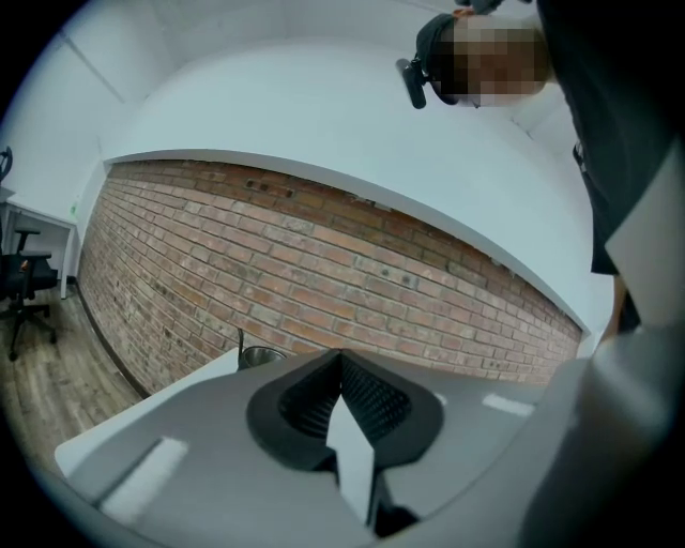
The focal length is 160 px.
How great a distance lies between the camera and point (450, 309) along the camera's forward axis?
56.4cm

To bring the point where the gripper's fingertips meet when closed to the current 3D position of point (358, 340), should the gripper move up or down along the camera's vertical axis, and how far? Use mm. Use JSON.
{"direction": "down", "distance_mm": 185}

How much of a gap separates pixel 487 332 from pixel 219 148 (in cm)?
137.0

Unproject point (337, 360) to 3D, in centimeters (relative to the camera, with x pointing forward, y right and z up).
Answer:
(9.8, -0.2, -5.7)

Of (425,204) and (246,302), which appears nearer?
(425,204)

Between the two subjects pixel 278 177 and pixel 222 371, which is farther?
pixel 278 177

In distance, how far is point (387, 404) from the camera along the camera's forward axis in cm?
6.2

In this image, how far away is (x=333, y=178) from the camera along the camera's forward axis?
0.493 metres

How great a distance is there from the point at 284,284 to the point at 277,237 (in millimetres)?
175

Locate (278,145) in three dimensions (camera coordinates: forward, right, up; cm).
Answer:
(45.4, -21.3, 44.3)

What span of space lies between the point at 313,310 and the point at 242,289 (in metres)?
0.274

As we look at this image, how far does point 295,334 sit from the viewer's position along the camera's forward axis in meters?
0.533

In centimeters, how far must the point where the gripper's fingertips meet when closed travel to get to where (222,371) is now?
47.2

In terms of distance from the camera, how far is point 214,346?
51.0cm

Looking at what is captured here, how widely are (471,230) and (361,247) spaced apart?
40.2 centimetres

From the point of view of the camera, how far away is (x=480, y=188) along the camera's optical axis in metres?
0.475

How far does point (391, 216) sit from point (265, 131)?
0.585 meters

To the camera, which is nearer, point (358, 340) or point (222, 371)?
point (222, 371)

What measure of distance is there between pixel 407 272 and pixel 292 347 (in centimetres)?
49.3

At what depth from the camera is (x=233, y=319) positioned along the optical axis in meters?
0.526

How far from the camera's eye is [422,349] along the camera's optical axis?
0.545 metres

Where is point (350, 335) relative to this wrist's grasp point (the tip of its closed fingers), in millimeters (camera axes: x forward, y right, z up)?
(431, 27, -165)

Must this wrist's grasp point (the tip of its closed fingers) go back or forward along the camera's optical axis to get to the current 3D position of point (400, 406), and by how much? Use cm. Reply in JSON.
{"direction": "back", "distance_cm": 5.5}

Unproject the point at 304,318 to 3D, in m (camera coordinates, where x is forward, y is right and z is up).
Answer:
(0.540, -0.124, -0.158)

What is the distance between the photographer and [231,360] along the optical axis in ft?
1.387
